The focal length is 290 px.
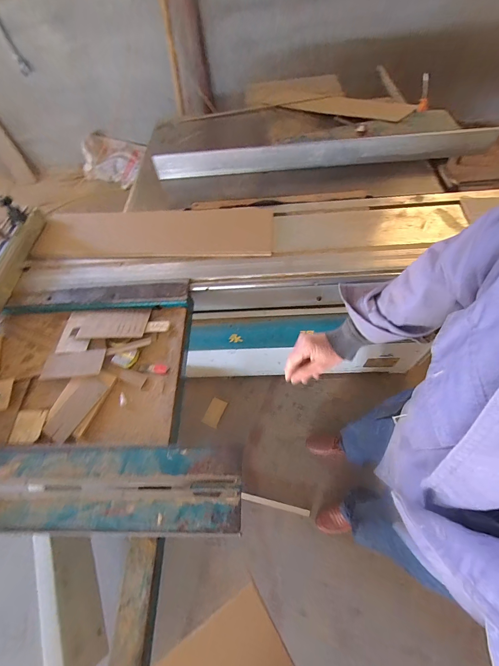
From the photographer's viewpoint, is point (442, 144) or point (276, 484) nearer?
point (442, 144)

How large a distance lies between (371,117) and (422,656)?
1.828 meters

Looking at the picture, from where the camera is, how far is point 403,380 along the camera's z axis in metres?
1.411

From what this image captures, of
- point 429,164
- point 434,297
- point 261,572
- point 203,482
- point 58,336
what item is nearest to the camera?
point 434,297

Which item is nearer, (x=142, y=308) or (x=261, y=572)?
(x=142, y=308)

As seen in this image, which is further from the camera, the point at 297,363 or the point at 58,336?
the point at 58,336

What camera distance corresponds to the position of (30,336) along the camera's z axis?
74.2 centimetres

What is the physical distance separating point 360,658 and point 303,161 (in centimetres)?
163.5

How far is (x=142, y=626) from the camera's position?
1.546 ft

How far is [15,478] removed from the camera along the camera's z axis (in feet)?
1.879

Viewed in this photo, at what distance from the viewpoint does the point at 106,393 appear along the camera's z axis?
66.8 cm

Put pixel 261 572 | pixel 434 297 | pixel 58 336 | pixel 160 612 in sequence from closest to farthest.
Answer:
1. pixel 434 297
2. pixel 58 336
3. pixel 160 612
4. pixel 261 572

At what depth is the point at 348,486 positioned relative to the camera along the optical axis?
1.199 m

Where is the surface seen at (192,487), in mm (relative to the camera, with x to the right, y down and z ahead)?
(-107, 287, 531)

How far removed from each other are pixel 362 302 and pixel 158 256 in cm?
58.9

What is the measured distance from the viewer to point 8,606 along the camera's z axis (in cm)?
118.5

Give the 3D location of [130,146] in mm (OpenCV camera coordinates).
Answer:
(-838, -1308, 2012)

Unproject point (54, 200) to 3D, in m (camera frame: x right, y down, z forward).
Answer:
(-1.265, -0.856, 1.854)

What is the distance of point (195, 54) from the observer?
1.858 metres

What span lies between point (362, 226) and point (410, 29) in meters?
2.091

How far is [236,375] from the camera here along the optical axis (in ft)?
4.917

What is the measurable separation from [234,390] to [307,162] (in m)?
1.040

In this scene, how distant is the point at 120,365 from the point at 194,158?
27.02 inches
